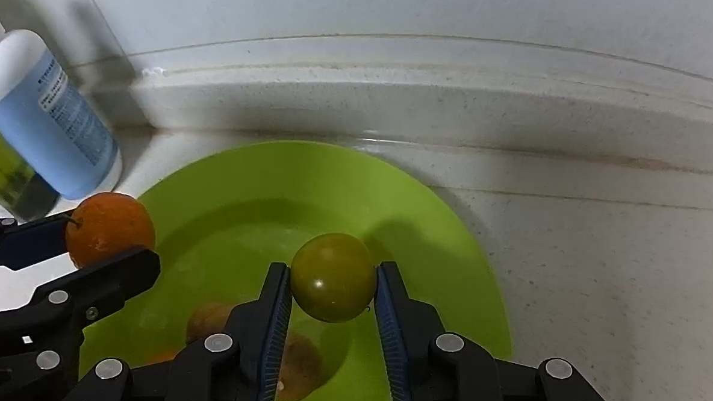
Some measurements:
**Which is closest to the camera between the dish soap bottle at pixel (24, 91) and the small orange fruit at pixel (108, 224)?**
The small orange fruit is nearer the lens.

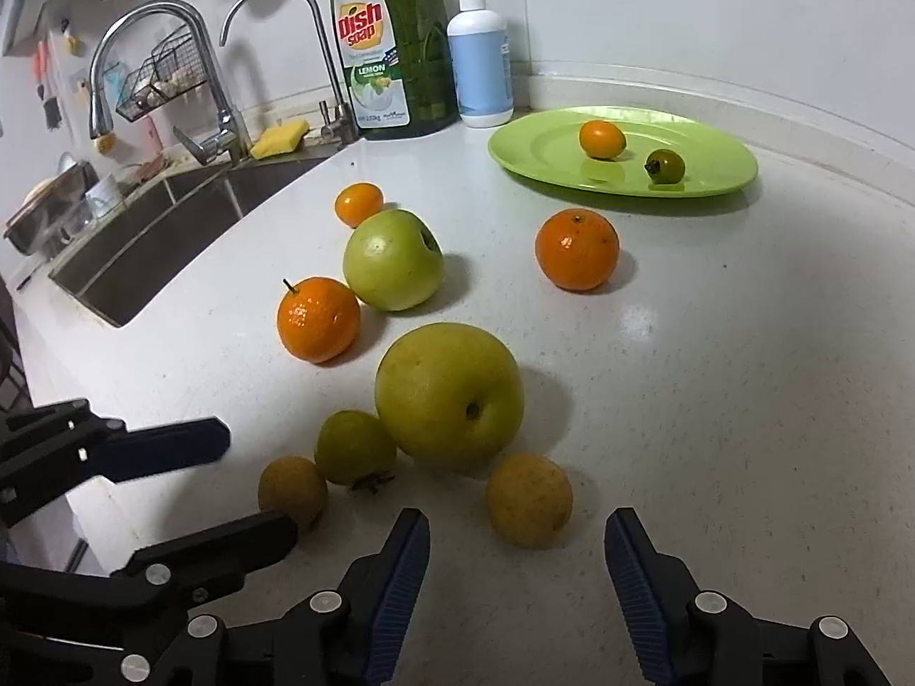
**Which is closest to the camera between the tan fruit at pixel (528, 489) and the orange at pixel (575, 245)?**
The tan fruit is nearer the lens.

